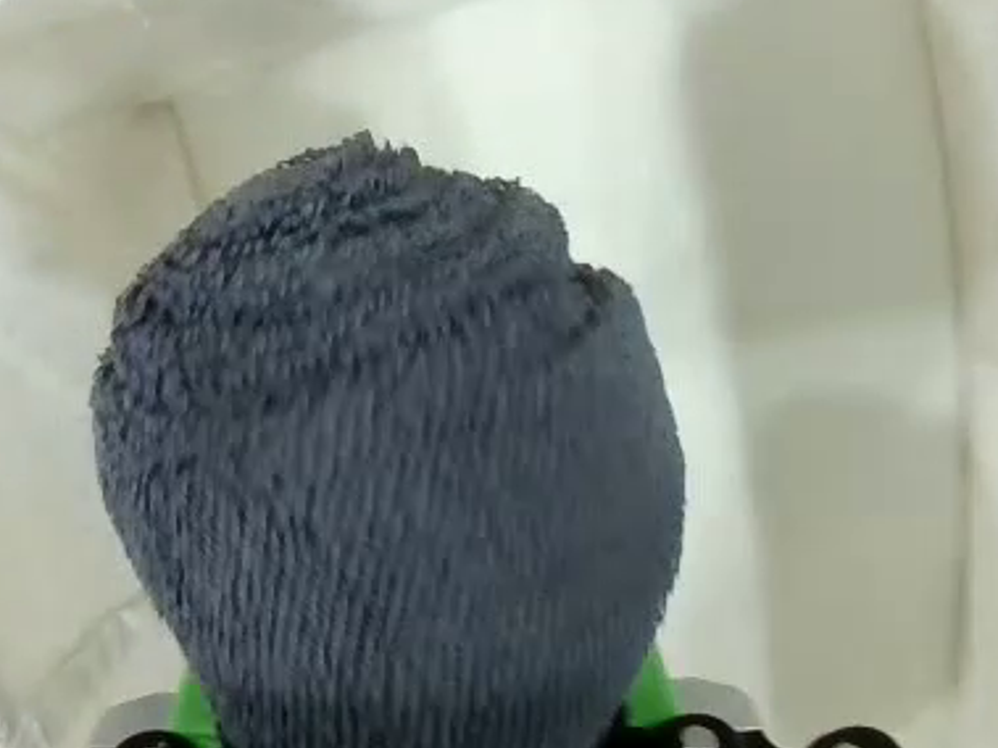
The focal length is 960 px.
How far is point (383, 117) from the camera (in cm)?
24.1
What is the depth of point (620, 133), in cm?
22.7
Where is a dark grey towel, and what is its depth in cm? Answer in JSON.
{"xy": [383, 483], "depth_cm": 9.8}
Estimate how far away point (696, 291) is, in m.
0.23
